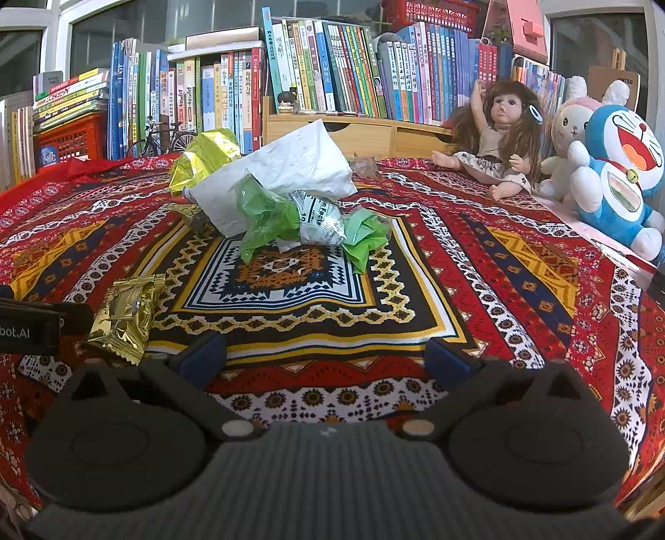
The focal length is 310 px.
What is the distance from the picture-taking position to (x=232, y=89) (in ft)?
1.739

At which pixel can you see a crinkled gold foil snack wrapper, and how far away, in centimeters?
[125, 316], 13.5 centimeters

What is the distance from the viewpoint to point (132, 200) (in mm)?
339

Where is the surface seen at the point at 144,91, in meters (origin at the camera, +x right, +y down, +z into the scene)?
(-0.394, -0.372, 0.492)

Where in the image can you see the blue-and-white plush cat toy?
(619, 175)

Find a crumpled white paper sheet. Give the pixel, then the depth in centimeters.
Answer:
(287, 175), 20.4 centimeters

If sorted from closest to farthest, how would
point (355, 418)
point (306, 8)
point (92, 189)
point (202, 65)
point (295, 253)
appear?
1. point (355, 418)
2. point (295, 253)
3. point (92, 189)
4. point (202, 65)
5. point (306, 8)

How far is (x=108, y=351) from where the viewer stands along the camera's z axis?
0.128 m

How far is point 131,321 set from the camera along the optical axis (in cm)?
13.8

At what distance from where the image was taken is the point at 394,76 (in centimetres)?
52.0

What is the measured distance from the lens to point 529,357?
0.145m

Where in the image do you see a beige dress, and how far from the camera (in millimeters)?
[496,136], 477 millimeters

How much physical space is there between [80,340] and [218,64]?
59.7cm

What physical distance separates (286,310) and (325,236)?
61 millimetres

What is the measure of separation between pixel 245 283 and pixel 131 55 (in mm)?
616

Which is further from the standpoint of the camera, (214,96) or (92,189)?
(214,96)

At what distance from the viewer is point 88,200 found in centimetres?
34.7

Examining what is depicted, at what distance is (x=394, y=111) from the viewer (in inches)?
22.37

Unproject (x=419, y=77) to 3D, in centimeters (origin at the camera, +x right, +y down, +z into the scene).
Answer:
(18.0, -38.1, 52.1)

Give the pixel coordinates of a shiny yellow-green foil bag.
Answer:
(208, 156)

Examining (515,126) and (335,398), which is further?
(515,126)

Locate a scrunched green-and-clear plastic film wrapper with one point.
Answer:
(299, 224)

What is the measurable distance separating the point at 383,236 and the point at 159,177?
420mm
